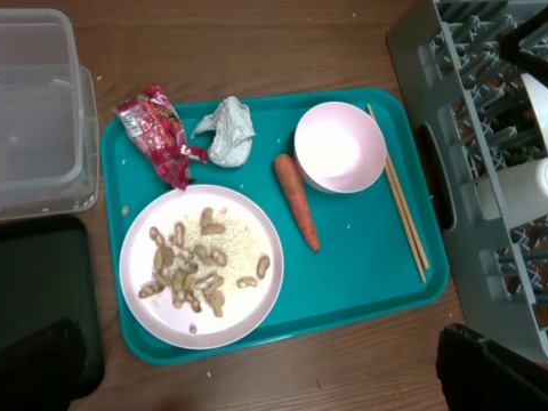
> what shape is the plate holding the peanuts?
The plate is round.
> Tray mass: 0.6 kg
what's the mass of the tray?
0.6 kg
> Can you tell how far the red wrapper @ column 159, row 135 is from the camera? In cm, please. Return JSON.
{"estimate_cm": 44}
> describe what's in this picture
A teal tray on a wooden table holds a plate of peanuts and crumbs, a bowl, a carrot, chopsticks, a crumpled tissue and a red wrapper, with containers and a grey dish rack around it.
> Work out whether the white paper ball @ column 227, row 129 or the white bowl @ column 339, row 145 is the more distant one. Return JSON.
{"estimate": "white bowl"}
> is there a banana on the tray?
No, no banana.
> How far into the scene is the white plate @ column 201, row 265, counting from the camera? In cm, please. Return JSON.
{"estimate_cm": 43}
